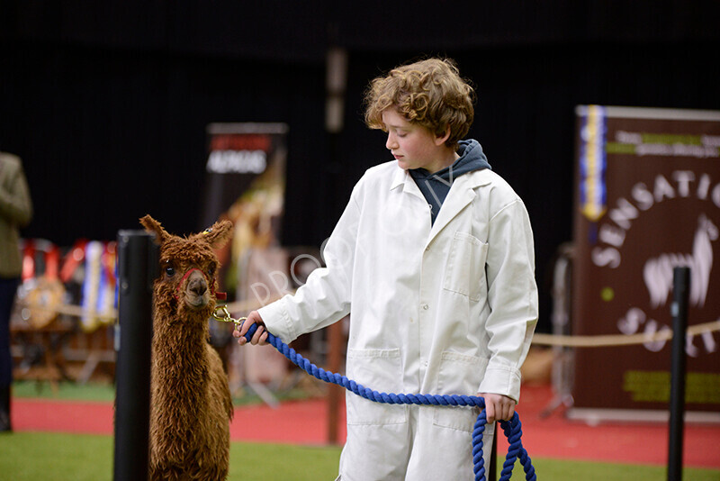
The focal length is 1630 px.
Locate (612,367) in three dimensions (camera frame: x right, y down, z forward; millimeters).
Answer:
(1879, 941, 12141)

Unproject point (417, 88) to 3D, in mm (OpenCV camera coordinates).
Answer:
(136, -361, 3881)

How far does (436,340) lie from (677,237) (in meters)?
8.78

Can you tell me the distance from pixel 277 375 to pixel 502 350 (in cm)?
1055

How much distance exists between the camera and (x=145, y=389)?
3.46 meters

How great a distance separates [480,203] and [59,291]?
11.4 metres

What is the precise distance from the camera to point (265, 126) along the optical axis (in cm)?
1756

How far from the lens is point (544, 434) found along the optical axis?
37.2ft

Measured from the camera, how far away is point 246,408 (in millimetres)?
12922

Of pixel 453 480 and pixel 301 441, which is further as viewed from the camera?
pixel 301 441

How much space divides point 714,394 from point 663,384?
1.27ft

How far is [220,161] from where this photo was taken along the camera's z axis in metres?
17.6

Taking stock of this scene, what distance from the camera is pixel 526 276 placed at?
3.88m

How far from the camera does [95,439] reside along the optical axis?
33.0ft

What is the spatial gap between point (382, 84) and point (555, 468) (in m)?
5.40

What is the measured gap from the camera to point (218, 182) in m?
17.5

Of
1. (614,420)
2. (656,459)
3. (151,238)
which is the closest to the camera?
(151,238)

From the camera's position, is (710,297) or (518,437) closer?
(518,437)

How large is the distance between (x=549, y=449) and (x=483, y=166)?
6470 millimetres

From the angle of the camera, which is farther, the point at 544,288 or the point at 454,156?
the point at 544,288

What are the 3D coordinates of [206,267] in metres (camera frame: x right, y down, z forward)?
(-0.40, 0.07, 4.24)

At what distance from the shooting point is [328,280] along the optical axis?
417cm

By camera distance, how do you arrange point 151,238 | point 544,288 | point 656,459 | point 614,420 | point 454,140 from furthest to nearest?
point 544,288 → point 614,420 → point 656,459 → point 454,140 → point 151,238
